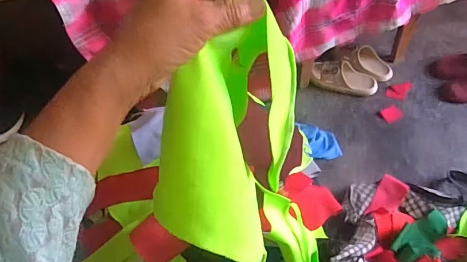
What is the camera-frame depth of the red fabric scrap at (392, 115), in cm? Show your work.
Edges: (381, 118), (400, 109)
Physical size parallel to the image plane ≈ 6.3 cm
Size in the image = √((400 − 381)² + (118 − 109)²) = 21 px
Focal length ≈ 390 px
Depth = focal length × physical size ÷ size in the image = 390 × 6.3 ÷ 21 = 117.0 cm
